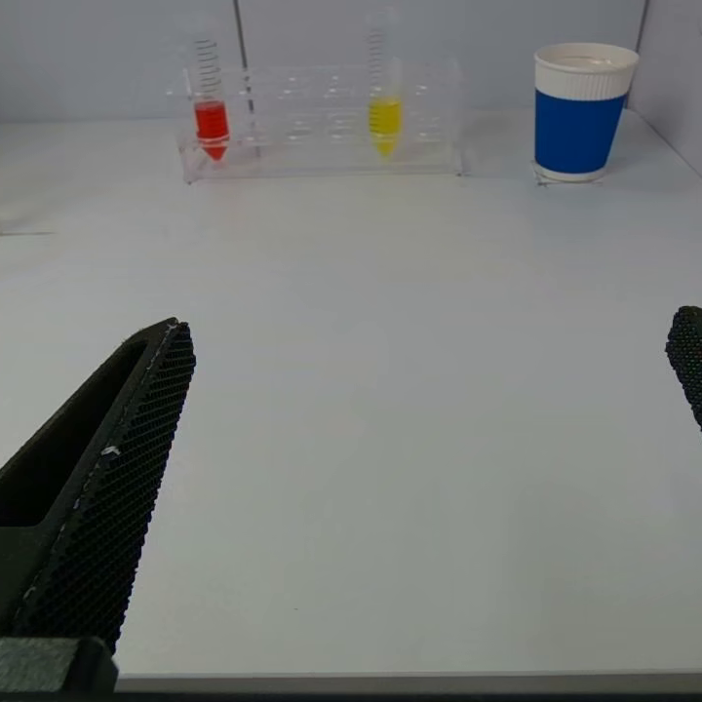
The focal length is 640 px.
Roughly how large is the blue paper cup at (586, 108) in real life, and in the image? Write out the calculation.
Actual size ≈ 11.2 cm
Endpoints: (586, 43), (586, 180)
Apparent size = 180 − 43 = 137 px
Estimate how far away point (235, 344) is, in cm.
36.2
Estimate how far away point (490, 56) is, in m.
0.643
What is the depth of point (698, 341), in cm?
11.2
